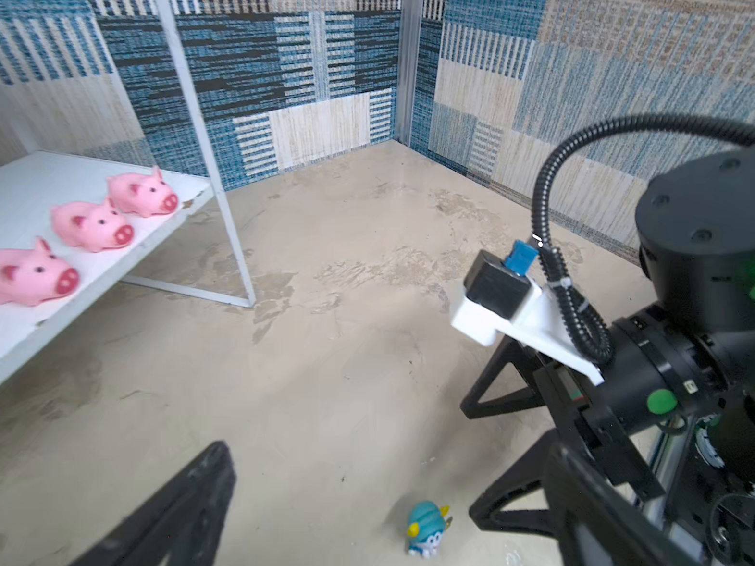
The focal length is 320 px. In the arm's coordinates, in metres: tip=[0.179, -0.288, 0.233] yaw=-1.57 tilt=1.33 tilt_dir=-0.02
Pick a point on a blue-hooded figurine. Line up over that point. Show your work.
Blue-hooded figurine: at (429, 525)
Going straight down, the gripper lands: below the image
Gap right in the image ≈ 0.040 m
Gap up in the image ≈ 0.030 m
Image right, in the arm's axes = (cos(yaw), sin(yaw)) = (cos(-1.57), sin(-1.57)) = (0.001, -1.000)
Image up, in the arm's axes = (-sin(yaw), cos(yaw)) = (1.000, 0.001)
Move = gap right × image right + gap up × image up = 0.040 × (0.001, -1.000) + 0.030 × (1.000, 0.001) = (0.030, -0.040) m
Target = tip + move = (0.179, -0.288) + (0.030, -0.040) = (0.209, -0.328) m
Length of the move = √(0.030² + (-0.040)²) = 0.050 m
Lined up already (within 0.02 m)? 0.050 ≥ 0.02, so no
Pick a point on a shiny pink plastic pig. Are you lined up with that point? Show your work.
Shiny pink plastic pig: at (25, 277)
Going straight down, the gripper lands: below the image
Gap right in the image ≈ -0.205 m
Gap up in the image ≈ 0.104 m
Image right, in the arm's axes = (cos(yaw), sin(yaw)) = (cos(-1.57), sin(-1.57)) = (0.001, -1.000)
Image up, in the arm's axes = (-sin(yaw), cos(yaw)) = (1.000, 0.001)
Move = gap right × image right + gap up × image up = -0.205 × (0.001, -1.000) + 0.104 × (1.000, 0.001) = (0.104, 0.205) m
Target = tip + move = (0.179, -0.288) + (0.104, 0.205) = (0.283, -0.083) m
Length of the move = √(0.104² + 0.205²) = 0.230 m
Lined up (within 0.02 m)? 0.230 ≥ 0.02, so no
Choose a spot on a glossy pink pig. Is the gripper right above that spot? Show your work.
Glossy pink pig: at (92, 227)
Going straight down, the gripper lands: below the image
Gap right in the image ≈ -0.199 m
Gap up in the image ≈ 0.152 m
Image right, in the arm's axes = (cos(yaw), sin(yaw)) = (cos(-1.57), sin(-1.57)) = (0.001, -1.000)
Image up, in the arm's axes = (-sin(yaw), cos(yaw)) = (1.000, 0.001)
Move = gap right × image right + gap up × image up = -0.199 × (0.001, -1.000) + 0.152 × (1.000, 0.001) = (0.152, 0.199) m
Target = tip + move = (0.179, -0.288) + (0.152, 0.199) = (0.331, -0.089) m
Length of the move = √(0.152² + 0.199²) = 0.250 m
Lined up (within 0.02 m)? 0.250 ≥ 0.02, so no
